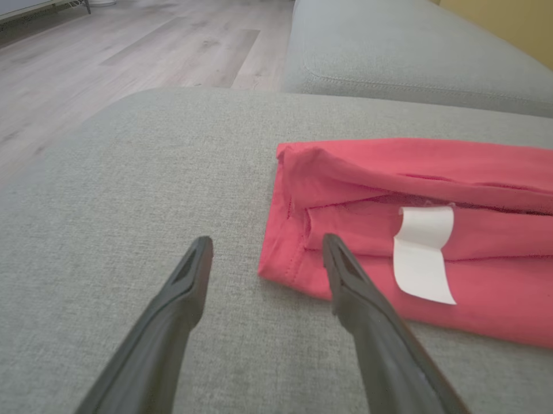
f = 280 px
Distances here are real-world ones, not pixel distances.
Q: Please determine how far apart pixel (x=208, y=363) and pixel (x=424, y=166) are. Round it.
A: It comes to 16cm.
Q: Next, the distance between pixel (x=115, y=66) and pixel (x=423, y=22). Round it.
A: About 139cm, straight-line.
Q: need distance pixel (x=251, y=355) to pixel (x=69, y=69)
Round it.
A: ~178cm
Q: From this vantage point, how far off is pixel (x=226, y=114)? Round it.
A: Maybe 29cm.
Q: Is the separation between pixel (x=69, y=69) and the camera under 100cm? Write 1 for yes and 0 for no.
A: 0
Q: Answer this for the image: pixel (x=424, y=166) closer to the camera than pixel (x=115, y=66)? Write 1 for yes and 0 for no.
A: 1
